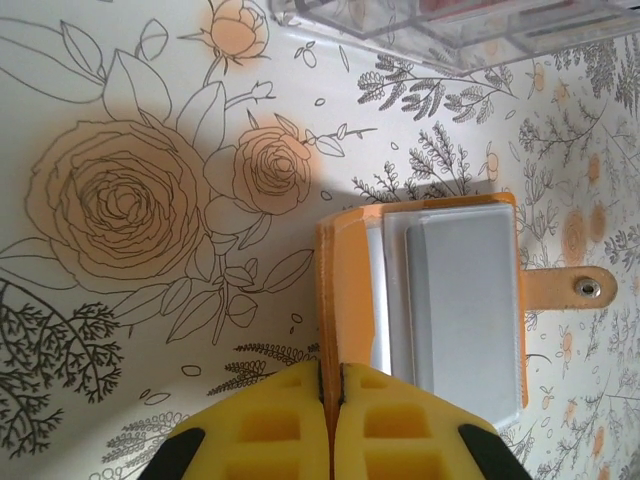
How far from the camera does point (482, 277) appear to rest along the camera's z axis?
148mm

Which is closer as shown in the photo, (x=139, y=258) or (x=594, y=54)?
(x=139, y=258)

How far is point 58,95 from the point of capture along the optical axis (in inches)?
3.30

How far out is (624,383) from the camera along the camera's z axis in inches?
12.57

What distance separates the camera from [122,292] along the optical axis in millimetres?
93

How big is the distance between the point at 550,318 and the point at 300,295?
18.3cm

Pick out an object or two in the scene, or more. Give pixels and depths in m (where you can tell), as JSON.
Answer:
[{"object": "rack", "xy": [449, 20], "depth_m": 0.122}, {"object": "grey card", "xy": [466, 300], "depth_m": 0.144}, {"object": "card holder", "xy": [345, 289]}]

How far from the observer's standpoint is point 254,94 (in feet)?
0.365

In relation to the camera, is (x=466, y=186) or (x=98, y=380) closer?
(x=98, y=380)

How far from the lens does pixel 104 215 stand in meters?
0.090

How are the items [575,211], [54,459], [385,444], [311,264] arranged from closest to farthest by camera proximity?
[385,444], [54,459], [311,264], [575,211]

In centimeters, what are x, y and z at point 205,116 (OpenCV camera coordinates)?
(-3.1, -3.3, 10.3)

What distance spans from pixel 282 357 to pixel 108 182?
6.9 cm

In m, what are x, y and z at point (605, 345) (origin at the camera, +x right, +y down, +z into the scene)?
(0.212, 0.079, 0.290)

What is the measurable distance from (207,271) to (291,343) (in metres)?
0.036

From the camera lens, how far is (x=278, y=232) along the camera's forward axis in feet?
0.387

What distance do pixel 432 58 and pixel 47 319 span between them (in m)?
0.157

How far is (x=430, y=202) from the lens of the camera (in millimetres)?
149
